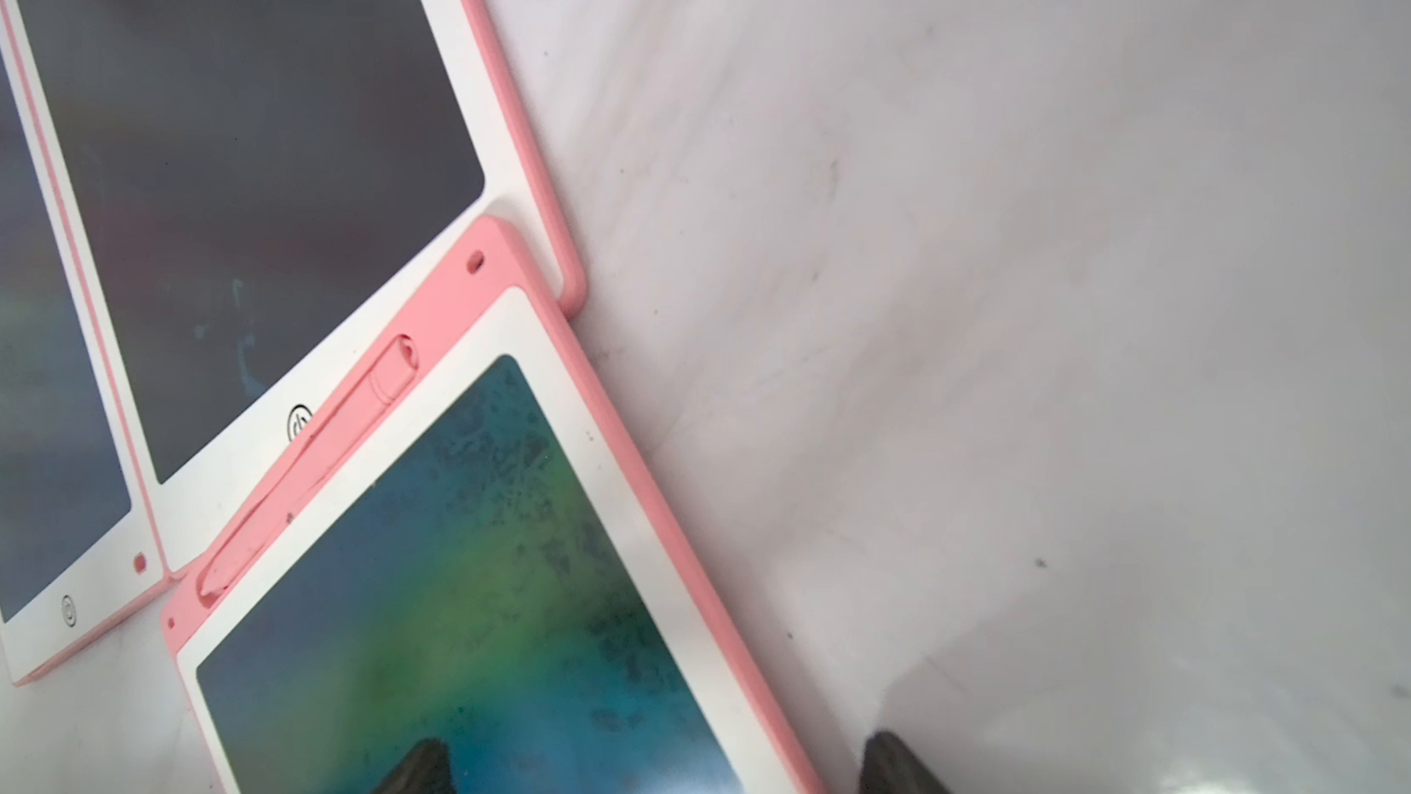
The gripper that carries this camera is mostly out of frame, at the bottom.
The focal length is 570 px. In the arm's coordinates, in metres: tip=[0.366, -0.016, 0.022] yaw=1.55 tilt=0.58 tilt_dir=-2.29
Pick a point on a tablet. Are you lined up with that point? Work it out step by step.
Tablet: pixel (449, 579)
Where the gripper would land: (684, 749)
Gap right in the picture ~ -0.058 m
Gap up in the picture ~ 0.022 m
Picture right, in the arm's axes = (cos(yaw), sin(yaw)) = (cos(1.55), sin(1.55)) = (0.021, 1.000)
Picture up, in the arm's axes = (-sin(yaw), cos(yaw)) = (-1.000, 0.021)
Move = gap right * picture right + gap up * picture up = -0.058 * (0.021, 1.000) + 0.022 * (-1.000, 0.021) = (-0.023, -0.058) m
Goal = tip + move = (0.366, -0.016) + (-0.023, -0.058) = (0.343, -0.074) m
Distance to move = sqrt((-0.023)**2 + (-0.058)**2) = 0.062 m
Lined up (within 0.02 m)? 0.062 >= 0.02, so no
